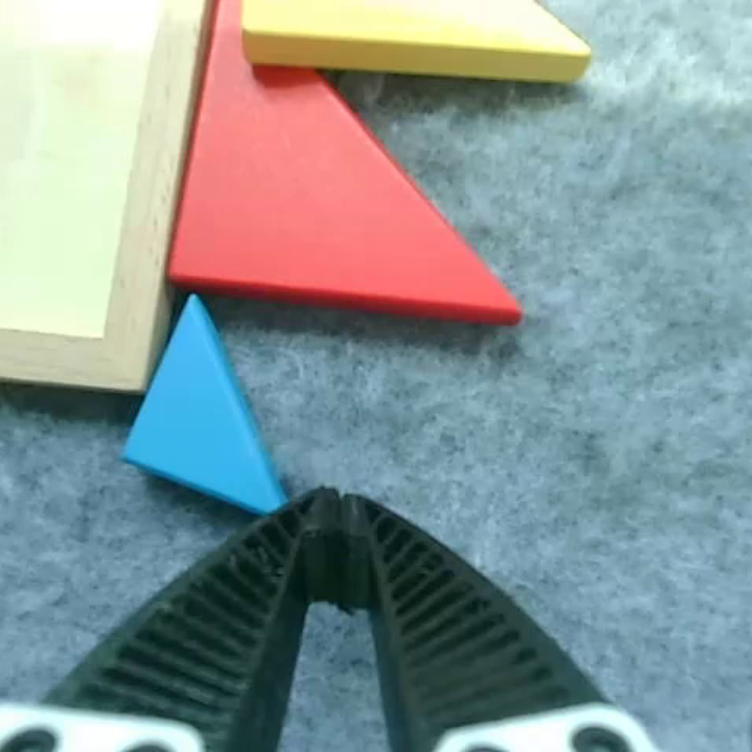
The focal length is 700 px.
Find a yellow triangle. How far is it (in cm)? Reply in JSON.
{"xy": [513, 39], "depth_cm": 13.8}
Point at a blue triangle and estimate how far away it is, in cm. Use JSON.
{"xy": [193, 437], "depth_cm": 13.1}
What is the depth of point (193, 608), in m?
0.094
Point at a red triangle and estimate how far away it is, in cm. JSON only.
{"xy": [300, 212], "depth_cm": 13.6}
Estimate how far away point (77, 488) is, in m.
0.139
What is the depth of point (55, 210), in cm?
14.3
